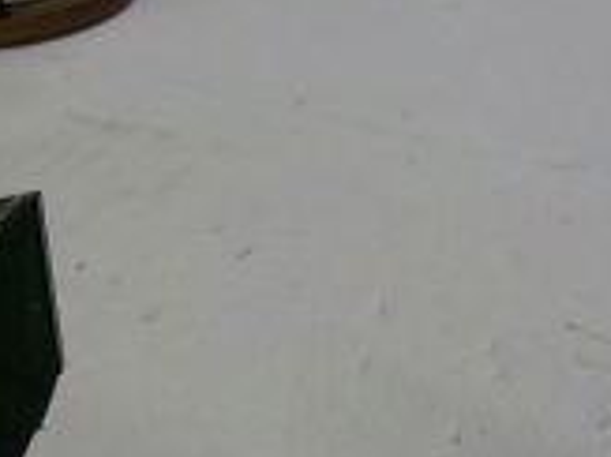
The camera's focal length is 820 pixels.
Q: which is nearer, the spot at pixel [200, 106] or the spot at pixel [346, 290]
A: the spot at pixel [346, 290]
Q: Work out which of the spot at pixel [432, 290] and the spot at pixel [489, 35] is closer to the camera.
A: the spot at pixel [432, 290]
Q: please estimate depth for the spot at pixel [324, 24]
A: 34.2 centimeters
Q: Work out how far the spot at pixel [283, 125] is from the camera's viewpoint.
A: 27.4 centimeters
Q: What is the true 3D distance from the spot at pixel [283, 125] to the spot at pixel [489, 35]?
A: 10.1 centimeters
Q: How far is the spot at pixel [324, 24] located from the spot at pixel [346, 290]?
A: 17.3 centimeters
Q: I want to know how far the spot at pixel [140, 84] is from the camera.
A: 30.8 centimeters
